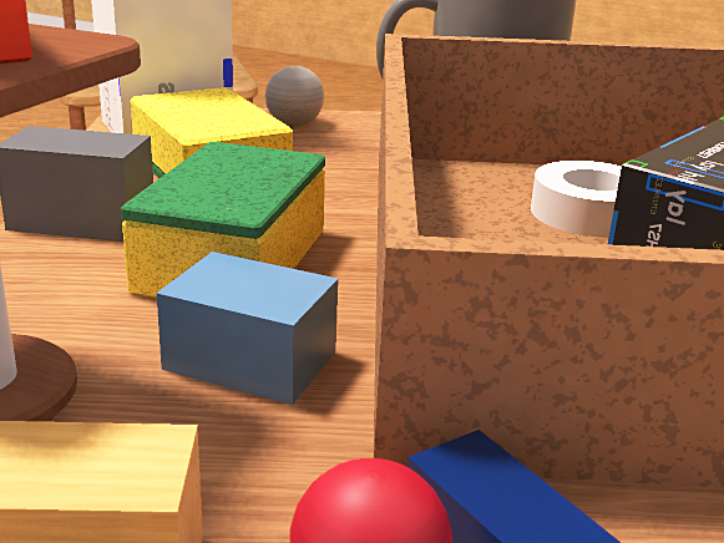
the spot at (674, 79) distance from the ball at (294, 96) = 23.0 cm
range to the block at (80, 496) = 20.0 cm
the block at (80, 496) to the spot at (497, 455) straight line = 11.7 cm
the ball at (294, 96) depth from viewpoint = 56.9 cm
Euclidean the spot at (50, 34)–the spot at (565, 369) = 18.5 cm
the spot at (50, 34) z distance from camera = 26.8 cm
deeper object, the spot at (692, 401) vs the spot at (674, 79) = the spot at (674, 79)
